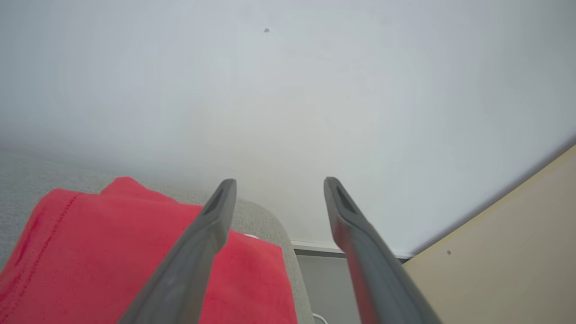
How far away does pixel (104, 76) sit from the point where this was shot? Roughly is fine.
30 centimetres

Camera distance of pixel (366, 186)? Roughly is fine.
56 centimetres

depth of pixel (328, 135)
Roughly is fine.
44 centimetres

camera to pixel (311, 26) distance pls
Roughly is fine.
31 centimetres

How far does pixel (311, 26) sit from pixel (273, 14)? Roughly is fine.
5 centimetres

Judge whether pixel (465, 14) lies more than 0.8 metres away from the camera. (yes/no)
no

